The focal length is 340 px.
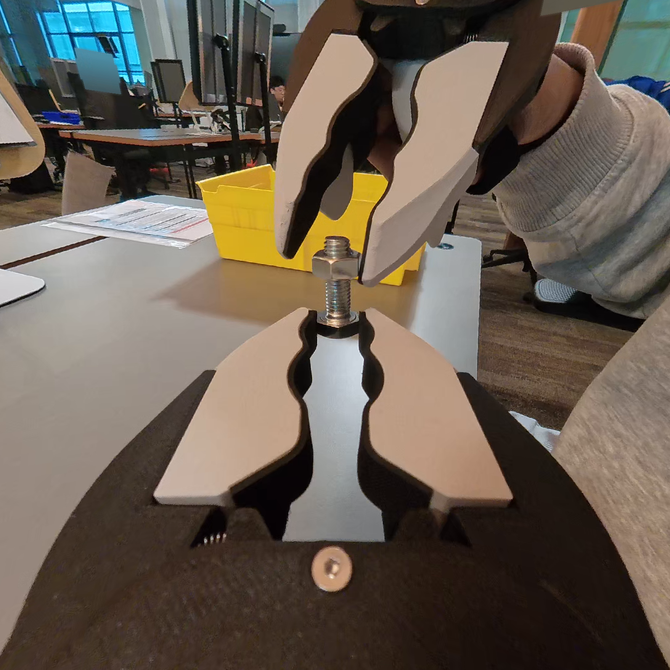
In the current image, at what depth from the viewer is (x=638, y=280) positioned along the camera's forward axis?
25.4 cm

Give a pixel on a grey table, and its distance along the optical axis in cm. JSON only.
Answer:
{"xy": [65, 371], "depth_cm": 28.1}

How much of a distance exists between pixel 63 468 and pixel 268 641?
0.755 feet

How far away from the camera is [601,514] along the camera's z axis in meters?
0.181

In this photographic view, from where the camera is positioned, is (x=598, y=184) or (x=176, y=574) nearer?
(x=176, y=574)

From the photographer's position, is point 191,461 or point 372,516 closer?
point 191,461

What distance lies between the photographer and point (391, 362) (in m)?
0.097

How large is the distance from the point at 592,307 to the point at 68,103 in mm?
5369

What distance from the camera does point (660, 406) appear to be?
18.6cm

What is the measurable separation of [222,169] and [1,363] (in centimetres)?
331.8

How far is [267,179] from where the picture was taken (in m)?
0.596

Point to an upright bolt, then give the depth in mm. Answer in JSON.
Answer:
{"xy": [335, 297], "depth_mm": 126}

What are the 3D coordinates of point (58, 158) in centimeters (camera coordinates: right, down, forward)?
(-316.9, -202.8, 394.0)

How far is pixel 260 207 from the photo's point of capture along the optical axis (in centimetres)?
42.5

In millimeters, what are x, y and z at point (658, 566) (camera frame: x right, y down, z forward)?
(152, 109, 157)

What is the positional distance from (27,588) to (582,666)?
219mm

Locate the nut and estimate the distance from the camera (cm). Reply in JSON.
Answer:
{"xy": [334, 264], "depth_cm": 11.7}

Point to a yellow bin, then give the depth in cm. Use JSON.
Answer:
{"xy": [240, 214], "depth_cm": 44.0}

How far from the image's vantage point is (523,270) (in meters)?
2.415

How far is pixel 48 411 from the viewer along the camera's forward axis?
24.4cm
